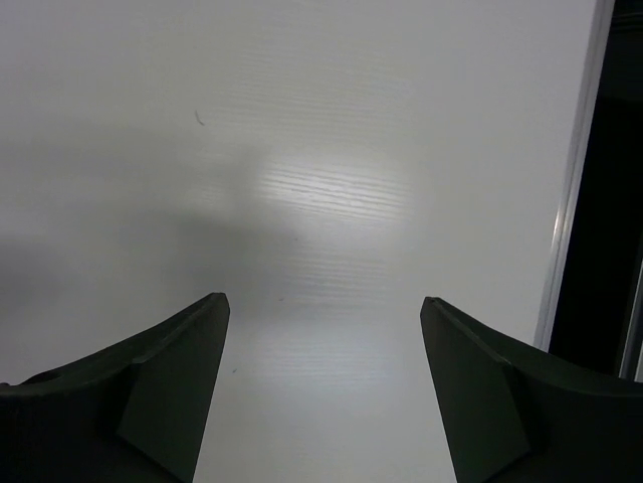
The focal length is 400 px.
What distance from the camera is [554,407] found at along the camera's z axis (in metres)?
0.06

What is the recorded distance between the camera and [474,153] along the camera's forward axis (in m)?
0.33

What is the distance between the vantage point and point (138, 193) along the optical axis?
10.92 inches

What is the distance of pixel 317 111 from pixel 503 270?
0.21 meters

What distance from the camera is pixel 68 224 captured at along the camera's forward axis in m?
0.27

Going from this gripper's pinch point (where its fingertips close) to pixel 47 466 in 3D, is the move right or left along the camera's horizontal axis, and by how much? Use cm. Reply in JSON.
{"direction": "left", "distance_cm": 3.8}

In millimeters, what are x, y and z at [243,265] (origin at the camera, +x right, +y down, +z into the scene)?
(-65, 14, 301)

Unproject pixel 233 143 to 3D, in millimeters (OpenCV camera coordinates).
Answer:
(-69, -75, 286)

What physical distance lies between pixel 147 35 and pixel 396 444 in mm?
380

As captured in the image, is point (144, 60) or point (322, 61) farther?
point (322, 61)

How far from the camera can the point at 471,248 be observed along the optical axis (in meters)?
0.34

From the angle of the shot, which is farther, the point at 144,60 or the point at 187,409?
the point at 144,60

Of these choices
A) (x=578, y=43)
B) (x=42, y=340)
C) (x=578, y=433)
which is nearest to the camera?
(x=578, y=433)

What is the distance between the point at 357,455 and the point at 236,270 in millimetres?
198

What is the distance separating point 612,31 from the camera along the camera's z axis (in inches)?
13.29

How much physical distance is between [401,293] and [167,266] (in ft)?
0.61

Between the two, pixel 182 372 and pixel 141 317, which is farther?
pixel 141 317

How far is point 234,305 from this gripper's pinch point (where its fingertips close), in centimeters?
17.2

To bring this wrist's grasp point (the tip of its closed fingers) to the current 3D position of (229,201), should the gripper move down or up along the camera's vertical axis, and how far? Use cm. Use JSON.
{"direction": "up", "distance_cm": 5.4}

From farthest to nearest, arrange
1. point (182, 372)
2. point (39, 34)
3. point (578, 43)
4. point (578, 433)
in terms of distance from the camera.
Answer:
point (578, 43), point (39, 34), point (182, 372), point (578, 433)

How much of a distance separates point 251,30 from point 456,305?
27.1cm

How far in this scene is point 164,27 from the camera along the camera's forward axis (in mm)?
265

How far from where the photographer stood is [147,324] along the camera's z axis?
292mm

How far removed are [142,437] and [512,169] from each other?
13.34 inches

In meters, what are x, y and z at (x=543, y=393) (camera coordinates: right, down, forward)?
(0.036, 0.025, 0.065)

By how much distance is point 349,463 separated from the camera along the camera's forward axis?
347mm

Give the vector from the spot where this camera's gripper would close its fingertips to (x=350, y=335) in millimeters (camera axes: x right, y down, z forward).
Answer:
(20, 52, 179)
